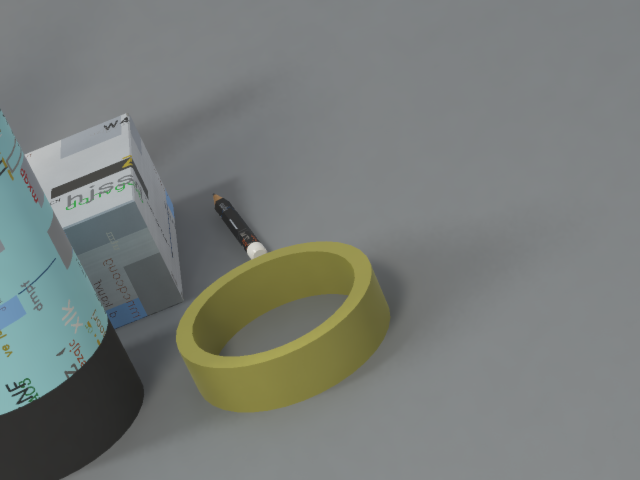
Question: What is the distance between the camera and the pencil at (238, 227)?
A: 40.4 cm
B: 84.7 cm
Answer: B

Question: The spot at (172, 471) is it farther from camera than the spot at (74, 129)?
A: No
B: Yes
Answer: A

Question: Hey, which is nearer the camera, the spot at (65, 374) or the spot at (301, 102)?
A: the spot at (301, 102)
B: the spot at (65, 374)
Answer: B

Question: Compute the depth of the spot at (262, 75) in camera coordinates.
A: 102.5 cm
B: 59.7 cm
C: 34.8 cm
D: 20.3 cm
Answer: A

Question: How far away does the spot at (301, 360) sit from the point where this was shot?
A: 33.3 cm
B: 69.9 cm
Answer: B

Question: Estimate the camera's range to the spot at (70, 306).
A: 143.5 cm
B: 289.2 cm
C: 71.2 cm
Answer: C

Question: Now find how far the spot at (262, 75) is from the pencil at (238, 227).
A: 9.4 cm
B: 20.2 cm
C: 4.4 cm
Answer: B

